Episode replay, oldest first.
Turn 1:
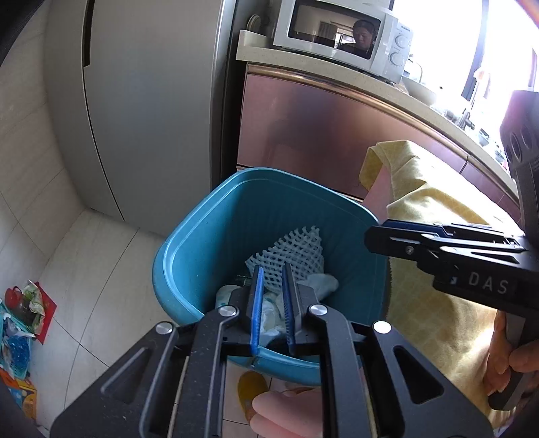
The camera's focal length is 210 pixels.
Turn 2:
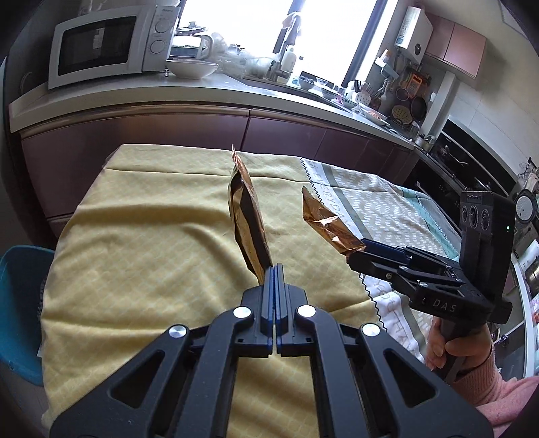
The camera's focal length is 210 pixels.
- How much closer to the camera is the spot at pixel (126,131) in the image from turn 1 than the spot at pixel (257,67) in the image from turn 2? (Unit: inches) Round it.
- 15 inches.
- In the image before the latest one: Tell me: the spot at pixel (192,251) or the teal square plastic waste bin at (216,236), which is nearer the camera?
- The spot at pixel (192,251).
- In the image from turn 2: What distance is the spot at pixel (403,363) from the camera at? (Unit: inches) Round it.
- Approximately 2 inches.
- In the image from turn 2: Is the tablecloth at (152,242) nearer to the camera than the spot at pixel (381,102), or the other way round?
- The tablecloth at (152,242).
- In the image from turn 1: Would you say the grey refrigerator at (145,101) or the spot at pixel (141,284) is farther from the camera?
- The spot at pixel (141,284).
